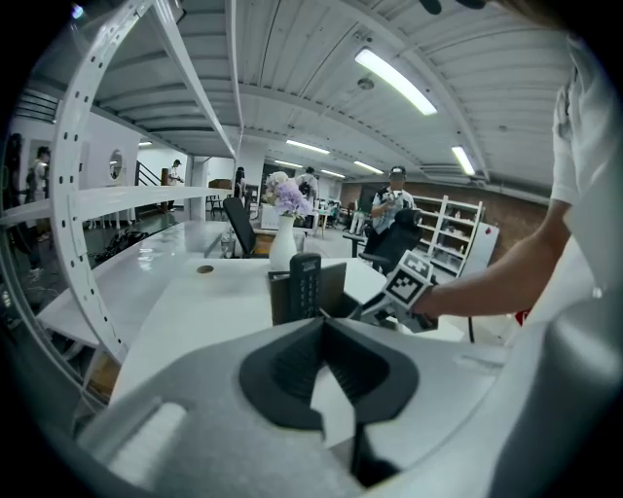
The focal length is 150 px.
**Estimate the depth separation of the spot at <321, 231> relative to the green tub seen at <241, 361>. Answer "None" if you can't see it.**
None

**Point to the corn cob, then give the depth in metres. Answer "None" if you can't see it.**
None

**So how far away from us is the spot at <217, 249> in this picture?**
1.20 m

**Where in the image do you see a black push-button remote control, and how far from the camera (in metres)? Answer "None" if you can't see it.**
<306, 285>, 0.19 m

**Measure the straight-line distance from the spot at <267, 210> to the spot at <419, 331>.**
1.54 m

